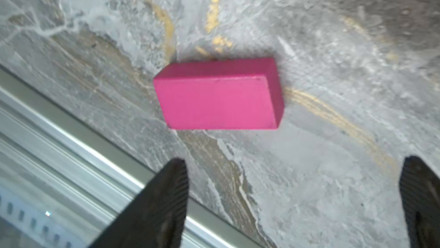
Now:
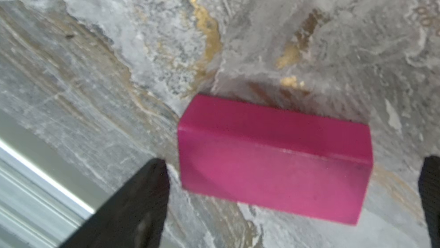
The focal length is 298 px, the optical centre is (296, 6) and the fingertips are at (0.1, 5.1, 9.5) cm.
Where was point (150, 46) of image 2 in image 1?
[136, 39]
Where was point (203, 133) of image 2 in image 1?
[167, 80]
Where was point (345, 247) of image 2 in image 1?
[302, 169]
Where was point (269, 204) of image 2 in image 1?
[219, 126]
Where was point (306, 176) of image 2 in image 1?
[232, 96]
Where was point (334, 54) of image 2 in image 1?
[235, 13]
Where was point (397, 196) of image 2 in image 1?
[316, 111]
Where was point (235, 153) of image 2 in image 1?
[188, 90]
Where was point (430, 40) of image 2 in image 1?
out of view
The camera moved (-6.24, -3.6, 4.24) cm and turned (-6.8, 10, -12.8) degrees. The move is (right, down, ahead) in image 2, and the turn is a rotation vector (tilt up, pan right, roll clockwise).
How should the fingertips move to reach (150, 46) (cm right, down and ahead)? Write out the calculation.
Same point in image 1: (136, 39)
Lens distortion: small
With the camera's turn undone = (136, 39) rotated by (6.8, -10, 12.8) degrees = (62, -41)
Disparity in x = 62 - 150 = -88 px
Pixels from centre = 62 - 296 = -234 px
Depth = (focal length * move right - pixels from centre * move ahead) / disparity = (298 * (-6.24) - (-234) * 4.24) / (-88) = (-1859.52 - (-992.16)) / (-88) = -867.36 / (-88) = 9.9 cm
Right of the camera = (x - centre x) * depth / focal length = (150 - 296) * 9.9 / 298 = -4.9 cm
Down from the camera = (y - centre y) * depth / focal length = (46 - 6) * 9.9 / 298 = 1.3 cm
Offset = (right, down, depth) - fingertips = (-4.9, 1.3, 9.9) - (0.1, 5.1, 9.5) = (-5.0, -3.8, 0.4) cm
Between the fingers? no
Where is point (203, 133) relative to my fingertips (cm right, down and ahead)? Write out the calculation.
Same point in image 1: (167, 80)
Lens distortion: small
With the camera's turn undone = (167, 80) rotated by (6.8, -10, 12.8) degrees = (92, 10)
Disparity in y = 10 - 133 = -123 px
Pixels from centre = 10 - 6 = 4 px
Depth = (focal length * move down - pixels from centre * move ahead) / disparity = (298 * (-3.6) - 4 * 4.24) / (-123) = (-1072.8 - 16.96) / (-123) = -1089.76 / (-123) = 8.9 cm
Right of the camera ≈ -2.8 cm
Down from the camera ≈ 3.5 cm
Offset = (right, down, depth) - fingertips = (-2.8, 3.5, 8.9) - (0.1, 5.1, 9.5) = (-2.9, -1.6, -0.6) cm
Between the fingers? maybe
